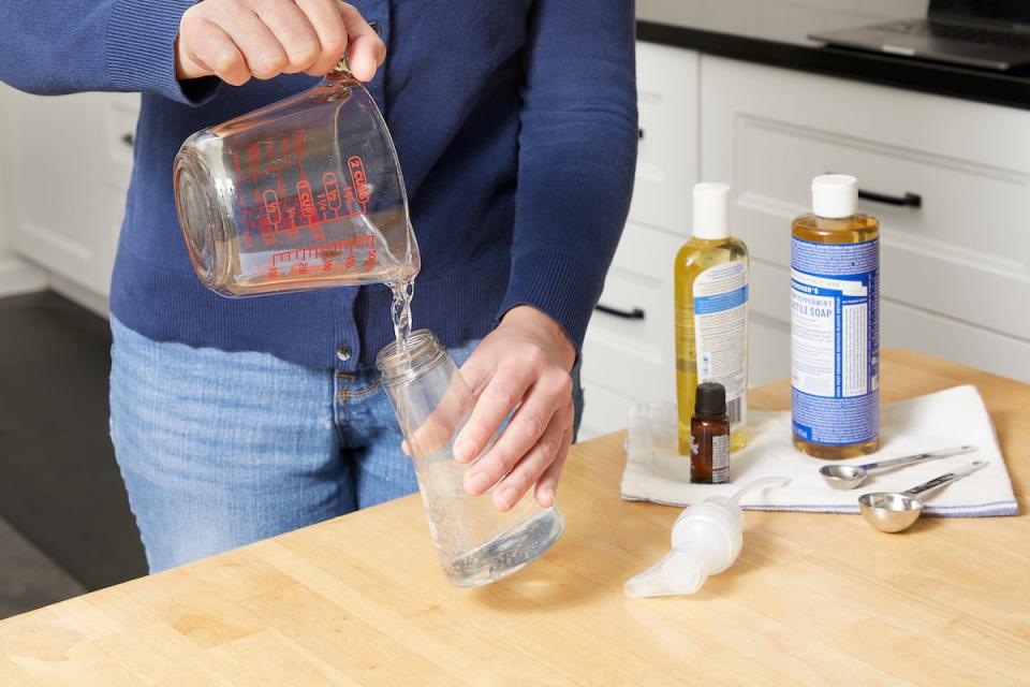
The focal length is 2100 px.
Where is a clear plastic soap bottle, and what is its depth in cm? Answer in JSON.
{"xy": [836, 324], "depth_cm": 135.6}
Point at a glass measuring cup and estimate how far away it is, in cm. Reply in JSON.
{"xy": [296, 196], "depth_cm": 123.6}
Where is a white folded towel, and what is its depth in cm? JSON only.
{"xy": [803, 469], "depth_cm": 137.1}
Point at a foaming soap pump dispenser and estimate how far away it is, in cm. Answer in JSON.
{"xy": [699, 545], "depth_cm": 124.0}
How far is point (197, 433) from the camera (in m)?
1.473
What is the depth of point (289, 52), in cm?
118.1
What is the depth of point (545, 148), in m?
1.468
